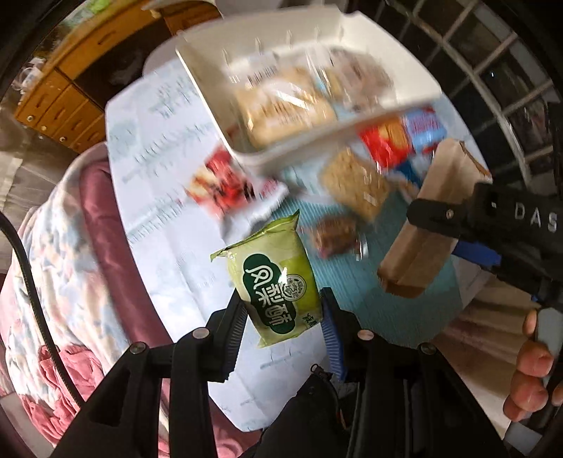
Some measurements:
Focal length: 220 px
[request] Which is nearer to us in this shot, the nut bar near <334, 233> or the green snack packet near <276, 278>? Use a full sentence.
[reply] Measured from the camera, the closer of the nut bar near <334, 233> and the green snack packet near <276, 278> is the green snack packet.
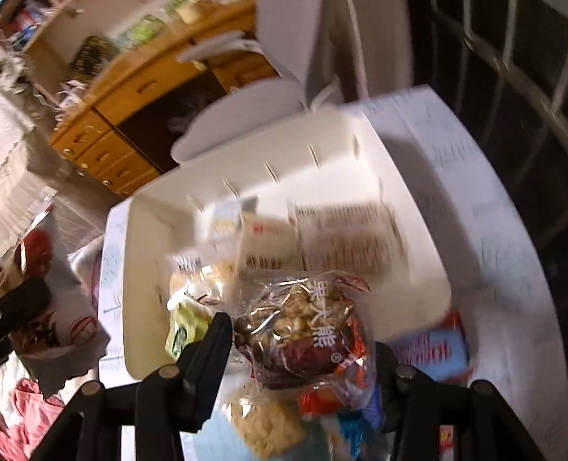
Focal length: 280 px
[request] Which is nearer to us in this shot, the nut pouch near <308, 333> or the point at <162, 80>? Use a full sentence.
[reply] Measured from the camera, the closer of the nut pouch near <308, 333> and the point at <162, 80> is the nut pouch near <308, 333>.
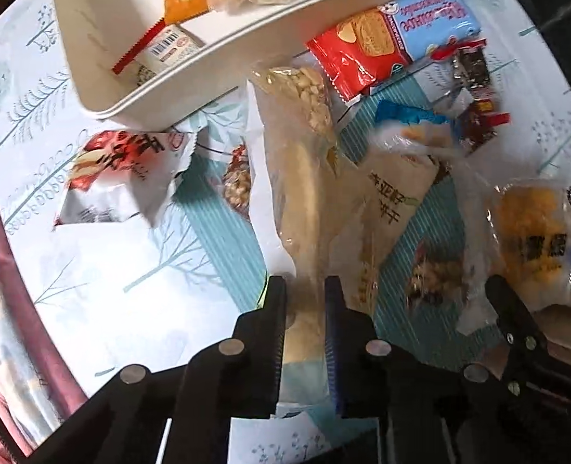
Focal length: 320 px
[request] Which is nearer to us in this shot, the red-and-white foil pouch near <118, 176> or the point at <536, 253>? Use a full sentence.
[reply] Measured from the camera, the closer of the red-and-white foil pouch near <118, 176> and the point at <536, 253> is the point at <536, 253>.
